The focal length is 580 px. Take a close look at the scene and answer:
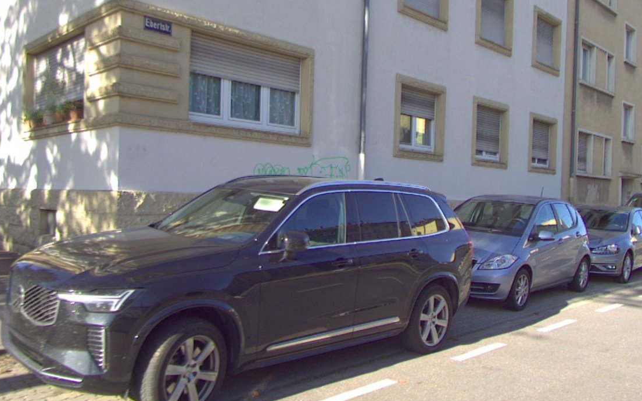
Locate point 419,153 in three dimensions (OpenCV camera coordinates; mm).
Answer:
(2280, -1061, 13726)

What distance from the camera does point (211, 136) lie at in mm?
9451

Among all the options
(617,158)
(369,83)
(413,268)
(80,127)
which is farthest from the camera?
(617,158)

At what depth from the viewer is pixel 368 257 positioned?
5190 mm

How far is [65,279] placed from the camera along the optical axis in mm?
3714

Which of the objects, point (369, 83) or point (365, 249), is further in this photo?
point (369, 83)

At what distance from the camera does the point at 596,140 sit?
22.1m

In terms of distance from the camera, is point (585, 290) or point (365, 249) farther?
point (585, 290)

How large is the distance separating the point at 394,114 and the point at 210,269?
9568 mm

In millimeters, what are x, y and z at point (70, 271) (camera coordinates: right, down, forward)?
(-1724, 468, 3857)

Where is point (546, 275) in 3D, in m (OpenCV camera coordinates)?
(3.46, 1.12, 9.16)

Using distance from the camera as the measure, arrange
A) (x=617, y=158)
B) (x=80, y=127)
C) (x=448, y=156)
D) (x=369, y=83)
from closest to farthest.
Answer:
(x=80, y=127)
(x=369, y=83)
(x=448, y=156)
(x=617, y=158)

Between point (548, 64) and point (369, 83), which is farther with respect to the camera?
point (548, 64)

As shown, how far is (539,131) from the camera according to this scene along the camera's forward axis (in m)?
18.4

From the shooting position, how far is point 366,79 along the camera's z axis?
39.6 ft

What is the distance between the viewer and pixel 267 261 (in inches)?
177

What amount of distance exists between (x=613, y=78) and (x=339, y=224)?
2182 cm

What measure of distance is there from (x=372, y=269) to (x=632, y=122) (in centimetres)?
2413

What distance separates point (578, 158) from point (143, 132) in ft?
55.4

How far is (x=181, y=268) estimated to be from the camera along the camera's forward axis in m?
4.04

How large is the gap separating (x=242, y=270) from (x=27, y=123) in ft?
27.1

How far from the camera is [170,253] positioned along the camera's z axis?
4.05 metres

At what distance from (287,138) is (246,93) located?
1105 millimetres
